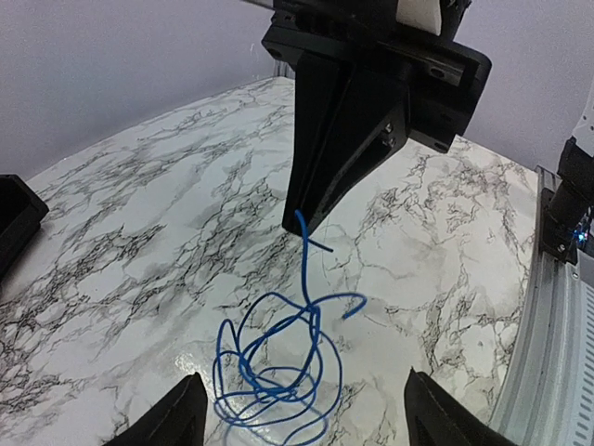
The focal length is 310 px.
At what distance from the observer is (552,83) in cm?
44.3

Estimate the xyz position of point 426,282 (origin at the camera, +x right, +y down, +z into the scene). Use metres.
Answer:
(0.127, 0.055, 0.302)

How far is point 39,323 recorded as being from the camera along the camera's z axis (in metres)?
0.227

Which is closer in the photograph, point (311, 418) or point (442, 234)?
point (311, 418)

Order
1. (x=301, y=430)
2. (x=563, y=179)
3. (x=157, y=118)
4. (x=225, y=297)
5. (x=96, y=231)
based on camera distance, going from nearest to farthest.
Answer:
(x=301, y=430) < (x=225, y=297) < (x=96, y=231) < (x=563, y=179) < (x=157, y=118)

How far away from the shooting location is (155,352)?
0.229 meters

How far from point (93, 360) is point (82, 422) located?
5.7 centimetres

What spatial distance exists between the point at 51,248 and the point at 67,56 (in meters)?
0.355

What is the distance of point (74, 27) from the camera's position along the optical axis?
14.43 inches

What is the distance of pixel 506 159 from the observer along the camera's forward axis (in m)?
0.539

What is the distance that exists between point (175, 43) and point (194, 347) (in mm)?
613

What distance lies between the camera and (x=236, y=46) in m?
0.681

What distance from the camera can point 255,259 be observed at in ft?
1.029

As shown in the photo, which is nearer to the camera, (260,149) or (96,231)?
(96,231)

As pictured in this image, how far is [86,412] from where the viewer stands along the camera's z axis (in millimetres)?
179

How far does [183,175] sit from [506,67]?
2.104 ft

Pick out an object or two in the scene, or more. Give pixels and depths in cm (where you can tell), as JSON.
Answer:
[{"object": "tangled blue cable", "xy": [277, 392]}, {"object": "metal rail", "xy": [548, 353], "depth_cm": 23.8}]

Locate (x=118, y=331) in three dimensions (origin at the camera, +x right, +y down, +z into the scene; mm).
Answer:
(-165, 91, 238)
